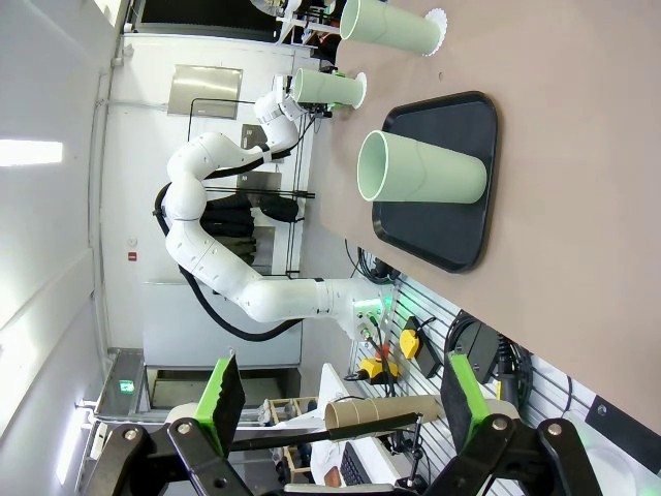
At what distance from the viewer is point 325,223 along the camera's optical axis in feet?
3.657

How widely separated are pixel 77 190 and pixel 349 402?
3.913m

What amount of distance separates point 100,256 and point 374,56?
14.558 ft

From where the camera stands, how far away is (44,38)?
2004 mm

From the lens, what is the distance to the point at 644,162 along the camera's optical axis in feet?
0.816

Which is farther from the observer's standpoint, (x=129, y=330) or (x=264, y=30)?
(x=129, y=330)

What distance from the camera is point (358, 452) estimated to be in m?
1.014

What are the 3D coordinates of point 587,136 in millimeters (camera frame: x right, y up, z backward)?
(266, 128, -312)

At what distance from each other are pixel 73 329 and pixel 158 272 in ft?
4.255

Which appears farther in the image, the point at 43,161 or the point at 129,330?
the point at 129,330

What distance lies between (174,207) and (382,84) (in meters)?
0.608

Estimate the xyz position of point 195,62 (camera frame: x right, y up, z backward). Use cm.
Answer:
(-159.8, 232.3, -380.1)

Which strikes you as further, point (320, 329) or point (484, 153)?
point (320, 329)

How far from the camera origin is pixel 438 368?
796 millimetres

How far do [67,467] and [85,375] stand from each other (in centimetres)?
117.1

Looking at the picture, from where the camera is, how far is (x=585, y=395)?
431 mm

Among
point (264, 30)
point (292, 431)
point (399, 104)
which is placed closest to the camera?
point (399, 104)

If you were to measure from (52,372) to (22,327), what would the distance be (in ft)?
2.598

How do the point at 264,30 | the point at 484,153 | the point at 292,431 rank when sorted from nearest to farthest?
the point at 484,153
the point at 292,431
the point at 264,30

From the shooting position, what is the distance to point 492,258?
46.2 cm

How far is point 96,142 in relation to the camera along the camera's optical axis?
359.6 cm

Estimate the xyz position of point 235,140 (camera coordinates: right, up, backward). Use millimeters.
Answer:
(-1108, 1391, -4117)

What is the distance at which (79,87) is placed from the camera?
2.925 meters
